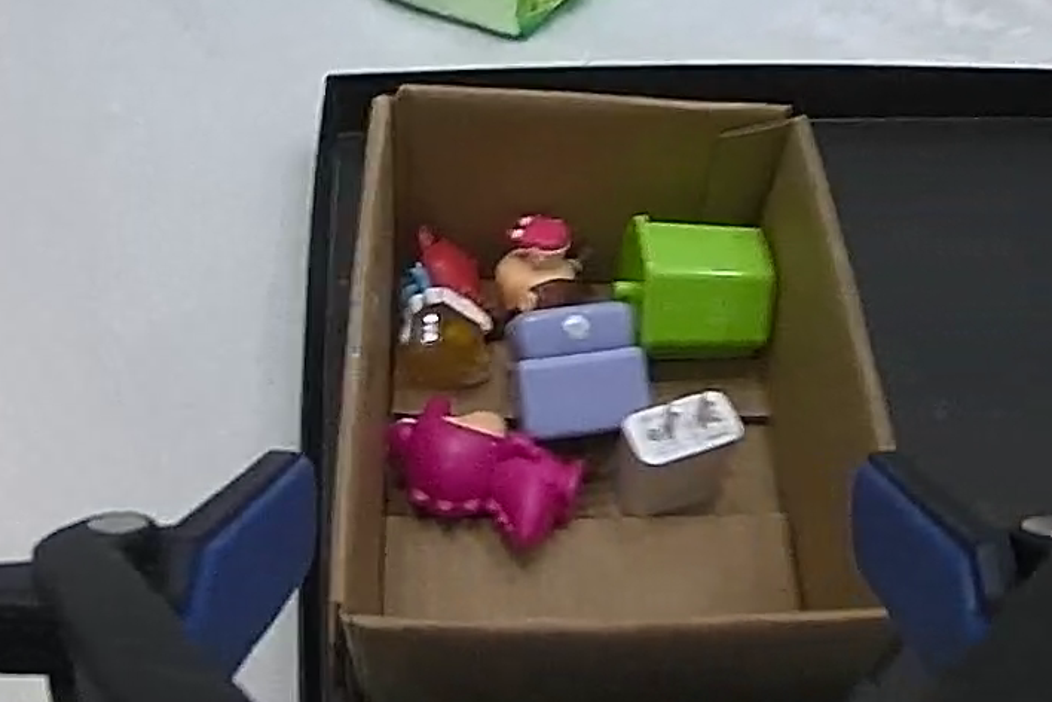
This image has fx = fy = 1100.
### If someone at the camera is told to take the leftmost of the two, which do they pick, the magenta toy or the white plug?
The magenta toy

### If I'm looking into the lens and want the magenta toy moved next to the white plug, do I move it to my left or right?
Left

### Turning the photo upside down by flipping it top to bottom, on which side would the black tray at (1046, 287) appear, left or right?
Right

